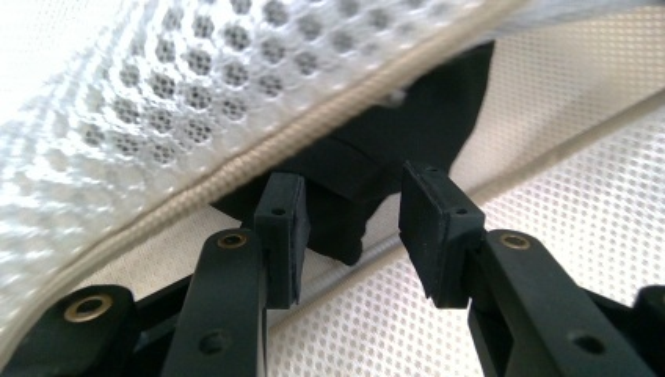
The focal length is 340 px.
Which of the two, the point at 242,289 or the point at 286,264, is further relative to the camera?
the point at 286,264

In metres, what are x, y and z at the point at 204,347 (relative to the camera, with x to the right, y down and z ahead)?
(-0.018, 0.023, 0.049)

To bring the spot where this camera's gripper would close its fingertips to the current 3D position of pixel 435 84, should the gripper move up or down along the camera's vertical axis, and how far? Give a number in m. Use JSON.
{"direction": "up", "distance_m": 0.049}

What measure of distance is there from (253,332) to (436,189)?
59 mm

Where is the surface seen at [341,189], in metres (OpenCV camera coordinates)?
(0.003, 0.000, 0.141)

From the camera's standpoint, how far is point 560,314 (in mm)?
53

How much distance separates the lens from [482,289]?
0.243 ft

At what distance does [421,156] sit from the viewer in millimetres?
162

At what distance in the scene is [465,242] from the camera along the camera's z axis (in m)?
0.078

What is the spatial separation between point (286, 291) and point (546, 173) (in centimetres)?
16.5

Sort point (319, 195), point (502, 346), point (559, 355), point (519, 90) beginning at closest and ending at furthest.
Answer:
point (559, 355) < point (502, 346) < point (319, 195) < point (519, 90)

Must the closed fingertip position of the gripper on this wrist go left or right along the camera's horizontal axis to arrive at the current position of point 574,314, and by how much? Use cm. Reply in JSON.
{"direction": "right", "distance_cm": 3.3}

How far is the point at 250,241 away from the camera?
0.074 meters

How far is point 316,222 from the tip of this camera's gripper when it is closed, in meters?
0.043

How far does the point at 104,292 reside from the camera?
61 mm

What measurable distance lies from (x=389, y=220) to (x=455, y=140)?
56mm

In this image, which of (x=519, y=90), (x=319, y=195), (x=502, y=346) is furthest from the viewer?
(x=519, y=90)

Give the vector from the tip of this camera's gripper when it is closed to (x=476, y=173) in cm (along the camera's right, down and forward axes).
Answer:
(7.0, -0.3, 7.0)

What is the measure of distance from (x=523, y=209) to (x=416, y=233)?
0.108 metres

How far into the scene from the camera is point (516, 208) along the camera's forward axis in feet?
0.567

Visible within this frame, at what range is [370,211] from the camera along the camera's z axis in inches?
6.00

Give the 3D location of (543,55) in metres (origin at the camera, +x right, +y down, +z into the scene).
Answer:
(0.128, -0.081, 0.206)

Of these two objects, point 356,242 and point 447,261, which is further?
point 356,242

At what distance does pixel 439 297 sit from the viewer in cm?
8.2

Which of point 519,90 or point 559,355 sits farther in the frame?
point 519,90
